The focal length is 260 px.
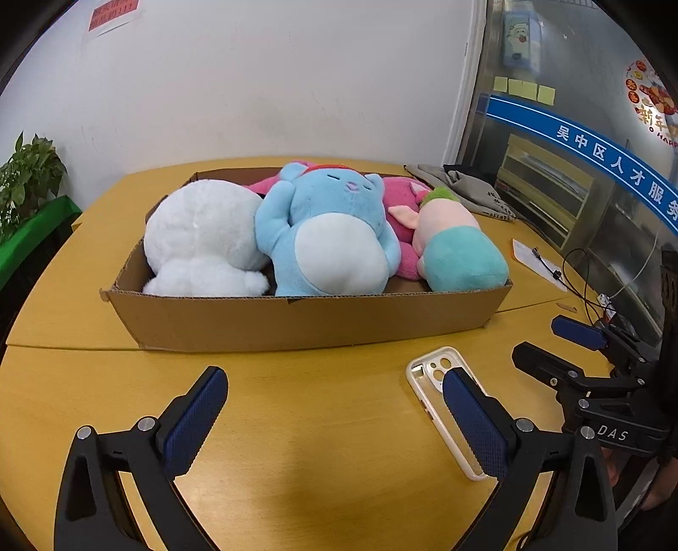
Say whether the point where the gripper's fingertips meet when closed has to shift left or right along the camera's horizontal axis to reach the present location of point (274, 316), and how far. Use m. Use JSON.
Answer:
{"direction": "left", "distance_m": 0.051}

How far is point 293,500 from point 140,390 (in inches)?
7.32

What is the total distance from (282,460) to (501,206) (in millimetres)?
887

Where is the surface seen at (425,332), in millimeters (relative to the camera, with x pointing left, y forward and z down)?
(-104, 292, 48)

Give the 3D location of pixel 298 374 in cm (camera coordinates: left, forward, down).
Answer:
(3.8, 25.1, 8.3)

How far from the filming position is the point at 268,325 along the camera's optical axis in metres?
0.220

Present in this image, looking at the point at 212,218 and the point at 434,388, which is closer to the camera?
the point at 212,218

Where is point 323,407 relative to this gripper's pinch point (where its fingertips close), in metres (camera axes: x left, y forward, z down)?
(0.011, 0.098, 0.074)

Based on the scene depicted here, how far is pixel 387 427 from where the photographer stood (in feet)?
0.717

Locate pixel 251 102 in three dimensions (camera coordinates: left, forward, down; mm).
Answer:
(279, 668, -624)

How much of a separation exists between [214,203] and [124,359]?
8.09 inches

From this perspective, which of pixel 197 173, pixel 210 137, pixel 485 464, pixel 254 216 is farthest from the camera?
pixel 210 137

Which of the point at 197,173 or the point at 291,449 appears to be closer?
the point at 291,449

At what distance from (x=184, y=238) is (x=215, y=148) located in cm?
75.9

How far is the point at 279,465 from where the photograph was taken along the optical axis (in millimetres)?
181

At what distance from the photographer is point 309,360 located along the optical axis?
264 mm

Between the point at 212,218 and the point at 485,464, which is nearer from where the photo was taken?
the point at 485,464

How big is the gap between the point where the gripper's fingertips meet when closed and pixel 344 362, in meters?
0.143

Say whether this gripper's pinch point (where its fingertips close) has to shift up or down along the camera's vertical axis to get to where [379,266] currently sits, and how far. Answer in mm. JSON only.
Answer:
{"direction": "up", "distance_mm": 59}

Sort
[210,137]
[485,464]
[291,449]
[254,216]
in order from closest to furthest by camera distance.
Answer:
[485,464] → [291,449] → [254,216] → [210,137]

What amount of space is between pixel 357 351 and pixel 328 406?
2.82 inches

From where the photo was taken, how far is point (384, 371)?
266 mm

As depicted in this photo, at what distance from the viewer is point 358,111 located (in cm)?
77.8

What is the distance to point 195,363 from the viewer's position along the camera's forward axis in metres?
0.237

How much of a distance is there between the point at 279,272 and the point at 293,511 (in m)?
0.217

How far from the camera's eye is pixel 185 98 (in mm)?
579

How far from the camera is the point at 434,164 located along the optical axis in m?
0.993
